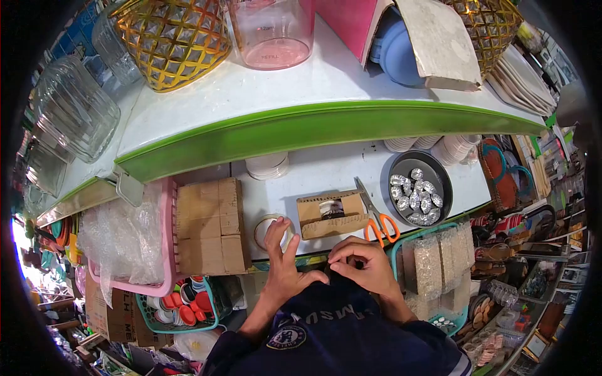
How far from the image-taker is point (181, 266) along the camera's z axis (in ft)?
1.086

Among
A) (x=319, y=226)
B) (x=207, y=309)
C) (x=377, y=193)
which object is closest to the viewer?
(x=319, y=226)

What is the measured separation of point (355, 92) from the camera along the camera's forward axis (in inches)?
4.83

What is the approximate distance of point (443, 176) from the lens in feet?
1.575

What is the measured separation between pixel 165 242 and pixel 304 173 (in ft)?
1.193

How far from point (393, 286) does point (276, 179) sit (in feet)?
1.185

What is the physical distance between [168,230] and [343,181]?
16.54 inches

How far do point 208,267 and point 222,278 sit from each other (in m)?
0.623

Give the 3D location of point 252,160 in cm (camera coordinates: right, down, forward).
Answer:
(-12.2, -6.0, 42.9)

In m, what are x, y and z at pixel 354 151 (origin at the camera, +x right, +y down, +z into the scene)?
(0.134, -0.094, 0.509)

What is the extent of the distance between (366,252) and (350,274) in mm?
41

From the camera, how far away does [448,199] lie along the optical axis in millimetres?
460

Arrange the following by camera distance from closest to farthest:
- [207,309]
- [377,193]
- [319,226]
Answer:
[319,226], [377,193], [207,309]

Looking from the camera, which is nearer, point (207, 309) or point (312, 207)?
point (312, 207)

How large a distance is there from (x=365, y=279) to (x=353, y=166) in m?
0.308

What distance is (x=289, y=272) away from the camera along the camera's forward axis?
0.875 ft

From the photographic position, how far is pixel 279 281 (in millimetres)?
288

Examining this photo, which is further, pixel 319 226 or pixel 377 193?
pixel 377 193

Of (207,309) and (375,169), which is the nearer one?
(375,169)

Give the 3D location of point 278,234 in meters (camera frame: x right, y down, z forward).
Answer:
(-0.040, 0.071, 0.274)

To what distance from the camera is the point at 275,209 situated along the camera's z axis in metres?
0.457

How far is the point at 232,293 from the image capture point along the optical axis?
816 mm

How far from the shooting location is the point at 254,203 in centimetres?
46.3
